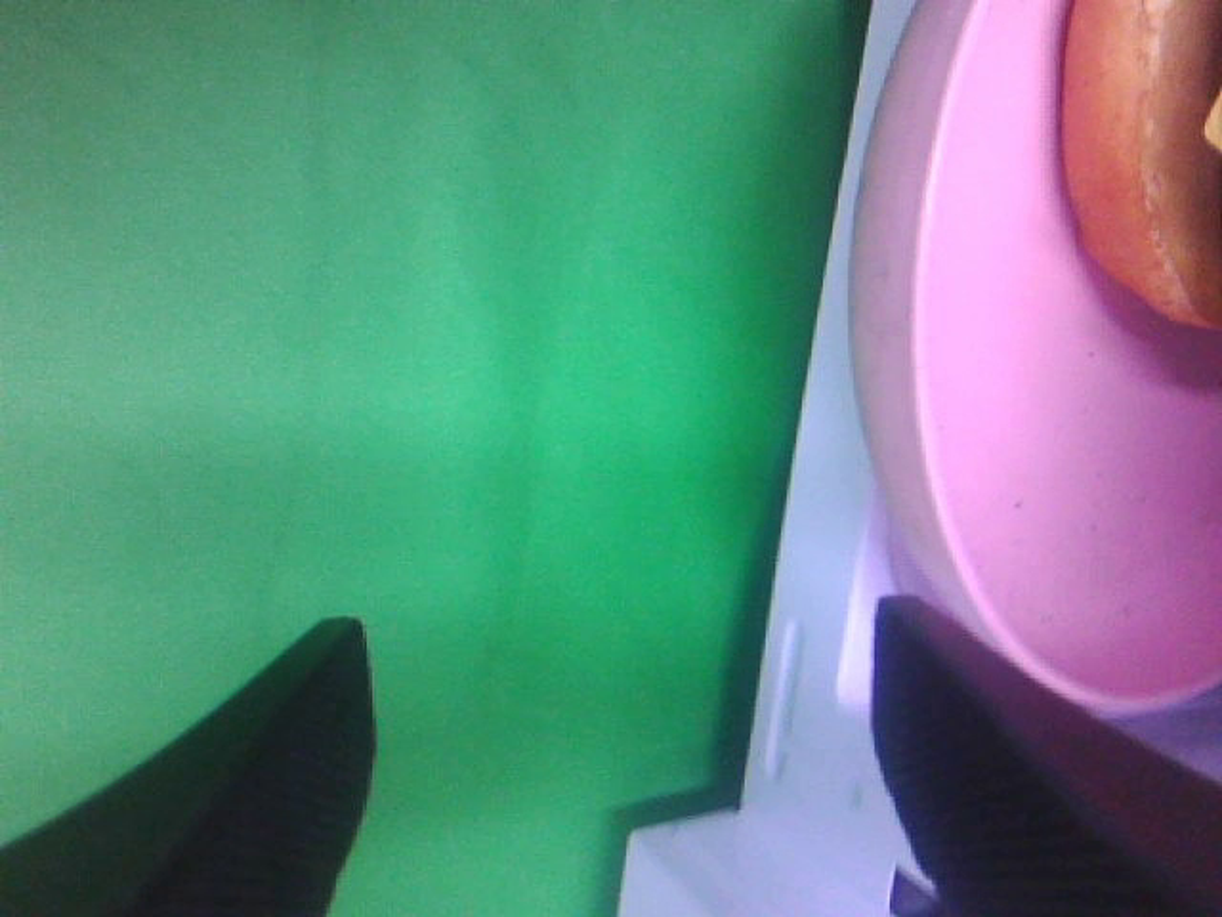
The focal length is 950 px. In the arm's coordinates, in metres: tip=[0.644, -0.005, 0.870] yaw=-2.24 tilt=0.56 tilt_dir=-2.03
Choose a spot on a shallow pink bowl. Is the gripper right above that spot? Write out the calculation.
Shallow pink bowl: pixel (1045, 415)
Going straight down, the gripper lands at: (348, 464)
Error right in the image ≈ 0.150 m
Error up in the image ≈ 0.005 m
Image right, in the arm's axes = (cos(yaw), sin(yaw)) = (cos(-2.24), sin(-2.24)) = (-0.620, -0.784)
Image up, in the arm's axes = (-sin(yaw), cos(yaw)) = (0.784, -0.620)
Move = error right · image right + error up · image up = 0.150 · (-0.620, -0.784) + 0.005 · (0.784, -0.620) = (-0.089, -0.121) m
Goal = tip + move = (0.644, -0.005) + (-0.089, -0.121) = (0.555, -0.126) m
Distance to move = √((-0.089)² + (-0.121)²) = 0.150 m
Lined up (within 0.02 m)? 0.150 ≥ 0.02, so no
